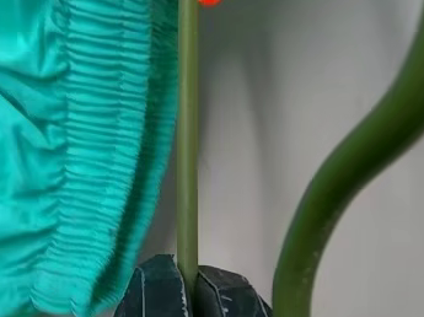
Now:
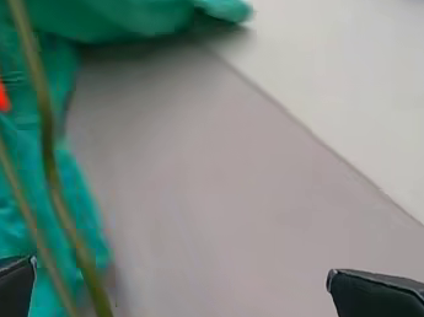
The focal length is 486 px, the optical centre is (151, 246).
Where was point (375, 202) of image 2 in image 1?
out of view
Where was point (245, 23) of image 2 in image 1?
out of view
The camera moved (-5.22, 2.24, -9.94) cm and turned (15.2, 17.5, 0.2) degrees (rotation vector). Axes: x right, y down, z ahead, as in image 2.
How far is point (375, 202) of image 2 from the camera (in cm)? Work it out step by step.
In image 1: out of view, so can't triangulate
Depth ≈ 33.6 cm
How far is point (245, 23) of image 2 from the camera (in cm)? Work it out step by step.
In image 1: out of view, so can't triangulate
Depth ≈ 41.5 cm
